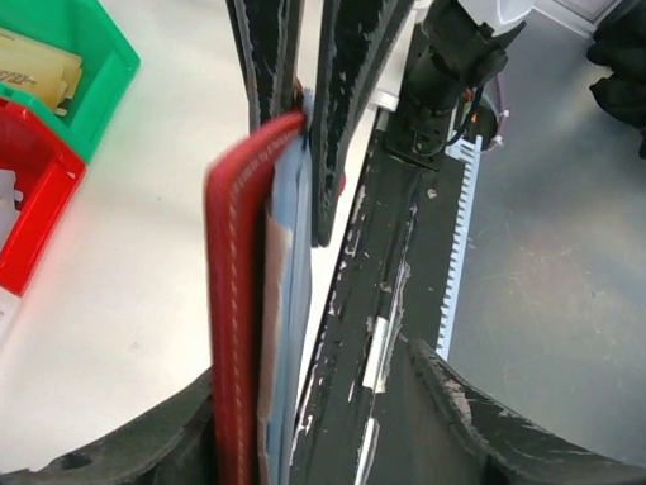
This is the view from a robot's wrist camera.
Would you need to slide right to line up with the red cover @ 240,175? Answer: No
